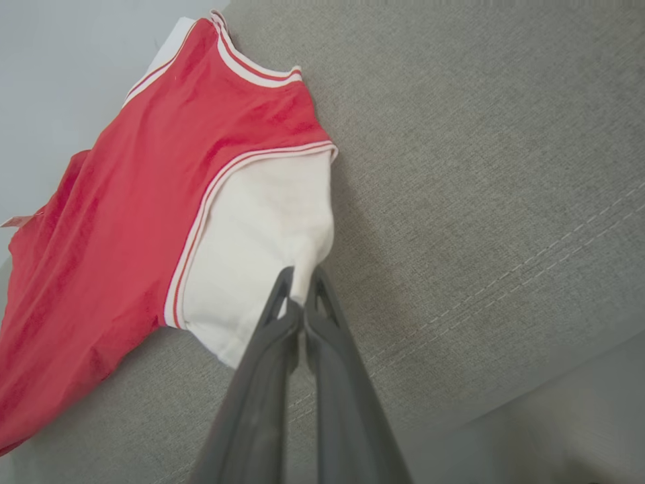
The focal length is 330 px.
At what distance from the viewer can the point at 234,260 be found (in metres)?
0.161

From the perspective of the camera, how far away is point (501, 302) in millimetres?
147

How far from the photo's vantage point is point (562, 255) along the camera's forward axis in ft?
0.465

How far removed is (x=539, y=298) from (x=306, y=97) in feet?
0.559

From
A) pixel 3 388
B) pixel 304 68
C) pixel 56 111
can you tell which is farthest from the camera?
pixel 56 111

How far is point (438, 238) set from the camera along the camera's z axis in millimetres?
163

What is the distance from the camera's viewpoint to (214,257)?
0.167 m

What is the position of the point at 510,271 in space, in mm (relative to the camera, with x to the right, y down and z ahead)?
(83, 13, 148)

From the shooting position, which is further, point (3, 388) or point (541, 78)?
point (3, 388)

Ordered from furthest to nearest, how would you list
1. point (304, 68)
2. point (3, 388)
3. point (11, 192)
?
point (11, 192) > point (3, 388) > point (304, 68)

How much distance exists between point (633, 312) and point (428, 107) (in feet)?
0.422

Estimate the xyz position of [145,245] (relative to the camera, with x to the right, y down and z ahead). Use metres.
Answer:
(-0.131, 0.002, 0.240)

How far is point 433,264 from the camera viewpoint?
0.162 metres

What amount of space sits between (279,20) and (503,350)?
292mm

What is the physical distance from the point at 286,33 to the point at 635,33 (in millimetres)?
219

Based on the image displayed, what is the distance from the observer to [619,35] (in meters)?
0.146

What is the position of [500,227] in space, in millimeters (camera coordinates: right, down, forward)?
(82, -7, 153)

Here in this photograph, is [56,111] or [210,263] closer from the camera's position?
[210,263]

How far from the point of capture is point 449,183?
16.6 centimetres

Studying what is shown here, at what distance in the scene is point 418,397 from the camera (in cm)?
15.4

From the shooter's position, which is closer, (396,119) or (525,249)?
(525,249)

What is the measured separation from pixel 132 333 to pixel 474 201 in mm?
227

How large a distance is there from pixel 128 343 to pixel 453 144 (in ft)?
0.787
